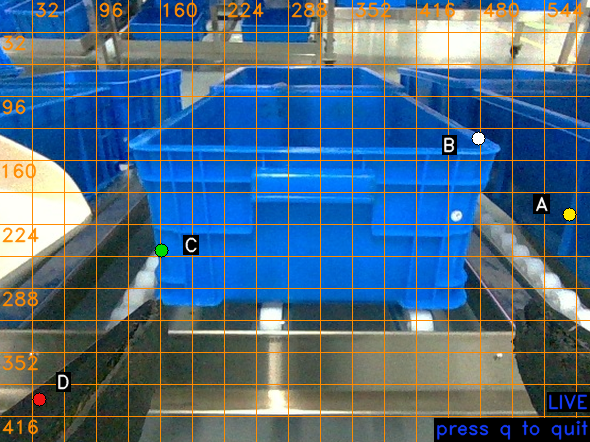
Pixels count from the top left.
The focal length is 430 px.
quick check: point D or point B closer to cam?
Of point B and point D, the one nearer the lens is point D.
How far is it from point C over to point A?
The estimated distance from point A to point C is 45.5 centimetres.
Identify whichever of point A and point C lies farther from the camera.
In this photo, of point A and point C, the more distant one is point A.
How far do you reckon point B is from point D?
The distance of point B from point D is about 41.3 centimetres.
